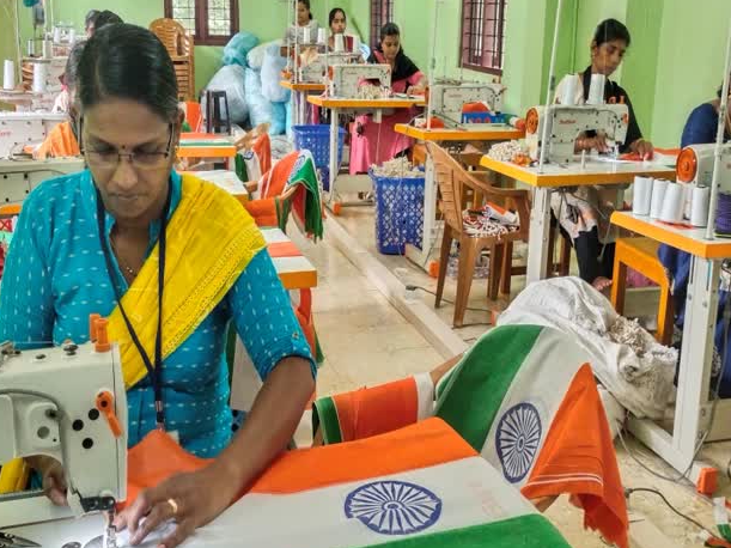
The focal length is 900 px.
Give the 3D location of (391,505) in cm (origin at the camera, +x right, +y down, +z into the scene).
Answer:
(3, 30, 117)

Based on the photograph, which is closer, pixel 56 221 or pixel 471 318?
pixel 56 221

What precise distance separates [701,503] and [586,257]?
171 cm

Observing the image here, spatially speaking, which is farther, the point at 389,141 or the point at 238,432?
the point at 389,141

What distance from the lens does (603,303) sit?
3.33m

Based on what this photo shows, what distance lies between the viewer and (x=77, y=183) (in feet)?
4.67

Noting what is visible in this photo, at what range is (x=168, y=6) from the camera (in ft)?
38.2

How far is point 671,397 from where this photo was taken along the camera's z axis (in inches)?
125

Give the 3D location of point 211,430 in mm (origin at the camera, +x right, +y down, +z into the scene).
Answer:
(-253, 257, 1482)

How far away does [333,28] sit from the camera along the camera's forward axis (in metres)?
9.88

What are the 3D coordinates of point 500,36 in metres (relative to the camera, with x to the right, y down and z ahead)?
(1.12, -1.96, 7.41)

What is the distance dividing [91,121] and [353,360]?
2747mm

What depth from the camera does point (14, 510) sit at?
3.78ft

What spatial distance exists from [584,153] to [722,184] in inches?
44.5

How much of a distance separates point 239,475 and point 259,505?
0.05 metres

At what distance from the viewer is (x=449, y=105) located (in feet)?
19.2

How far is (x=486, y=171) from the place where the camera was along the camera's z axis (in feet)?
17.7

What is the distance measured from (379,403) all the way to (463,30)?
23.0 ft

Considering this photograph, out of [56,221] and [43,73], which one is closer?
[56,221]

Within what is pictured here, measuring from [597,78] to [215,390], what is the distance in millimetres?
2986

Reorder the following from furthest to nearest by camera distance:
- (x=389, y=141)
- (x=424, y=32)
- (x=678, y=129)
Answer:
(x=424, y=32) > (x=389, y=141) > (x=678, y=129)

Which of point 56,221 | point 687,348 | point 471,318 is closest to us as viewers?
point 56,221

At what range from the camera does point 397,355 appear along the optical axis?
4016 millimetres
